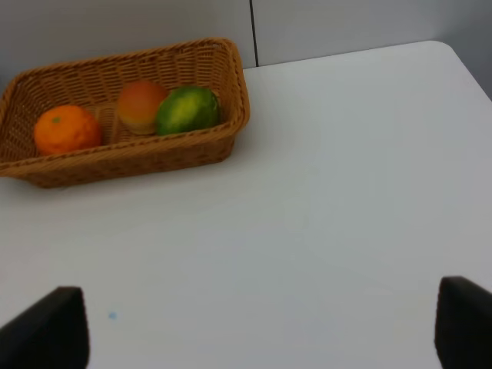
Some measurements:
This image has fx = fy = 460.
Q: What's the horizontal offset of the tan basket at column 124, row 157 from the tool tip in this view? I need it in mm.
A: Around 128 mm to the left.
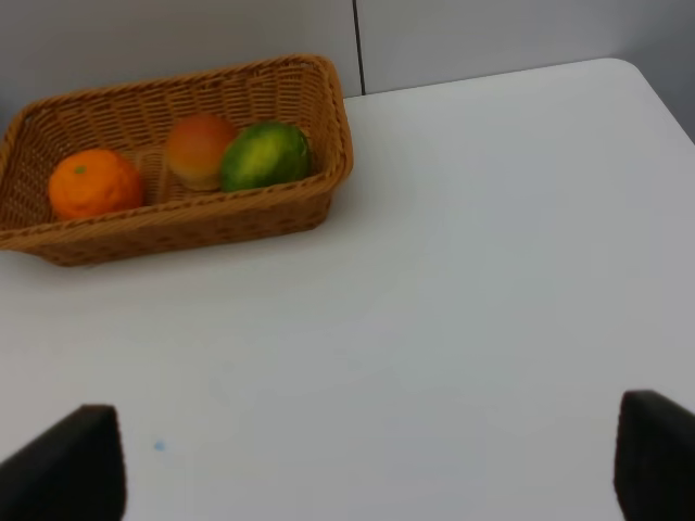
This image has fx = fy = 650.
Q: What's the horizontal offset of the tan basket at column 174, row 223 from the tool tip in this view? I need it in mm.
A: Around 129 mm to the left.
